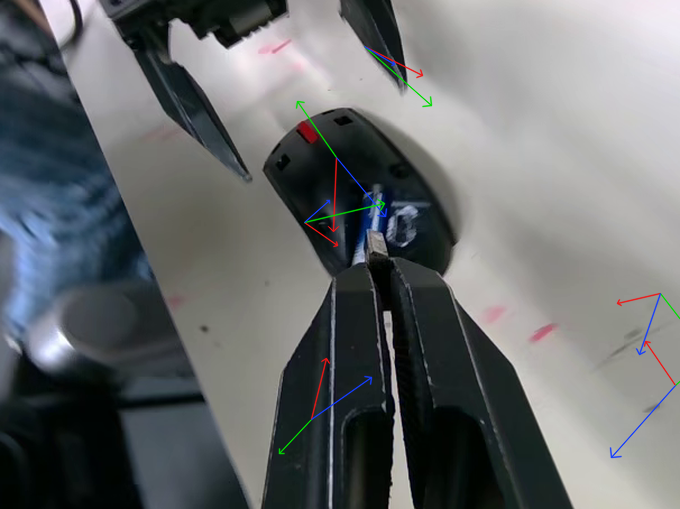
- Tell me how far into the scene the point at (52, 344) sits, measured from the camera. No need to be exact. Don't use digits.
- three hundred fifty-five millimetres
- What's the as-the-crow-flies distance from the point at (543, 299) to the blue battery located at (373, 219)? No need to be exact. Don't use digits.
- seventy-six millimetres
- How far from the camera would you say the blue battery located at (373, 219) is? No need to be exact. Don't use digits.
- one hundred eighty-five millimetres
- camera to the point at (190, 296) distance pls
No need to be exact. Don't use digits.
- two hundred twenty-three millimetres
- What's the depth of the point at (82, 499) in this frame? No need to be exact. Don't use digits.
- two hundred eighty-two millimetres
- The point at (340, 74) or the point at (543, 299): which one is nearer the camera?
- the point at (543, 299)
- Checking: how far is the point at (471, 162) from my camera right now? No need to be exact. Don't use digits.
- two hundred eleven millimetres
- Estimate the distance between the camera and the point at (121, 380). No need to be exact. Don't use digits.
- three hundred eighty-three millimetres
